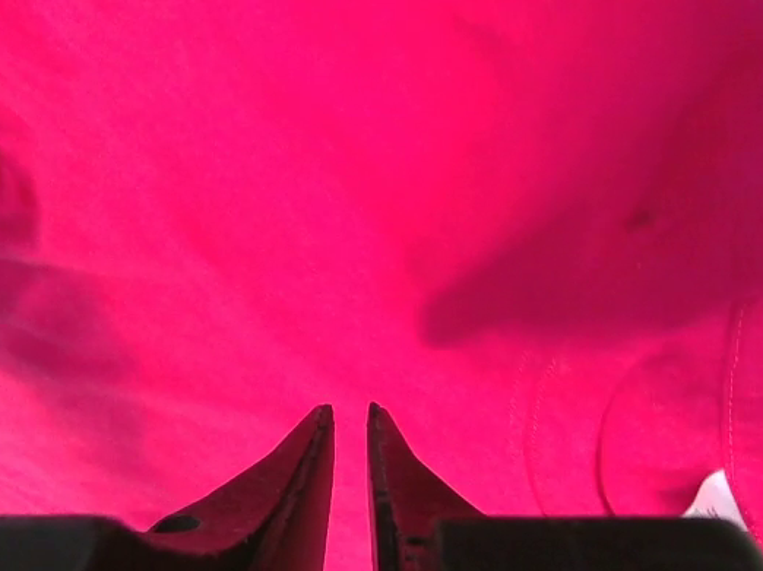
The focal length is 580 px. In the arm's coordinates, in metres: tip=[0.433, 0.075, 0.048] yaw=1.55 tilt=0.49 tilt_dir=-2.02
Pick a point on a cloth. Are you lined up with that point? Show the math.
Cloth: pixel (329, 189)
Going straight down, the gripper lands at: (396, 354)
Gap right in the picture ≈ -0.018 m
Gap up in the picture ≈ 0.049 m
Picture right, in the arm's axes = (cos(yaw), sin(yaw)) = (cos(1.55), sin(1.55)) = (0.021, 1.000)
Picture up, in the arm's axes = (-sin(yaw), cos(yaw)) = (-1.000, 0.021)
Move = gap right × picture right + gap up × picture up = -0.018 × (0.021, 1.000) + 0.049 × (-1.000, 0.021) = (-0.049, -0.017) m
New position = tip + move = (0.433, 0.075) + (-0.049, -0.017) = (0.384, 0.058) m
Length of the move = √((-0.049)² + (-0.017)²) = 0.052 m
Lined up (within 0.02 m)? 0.052 ≥ 0.02, so no
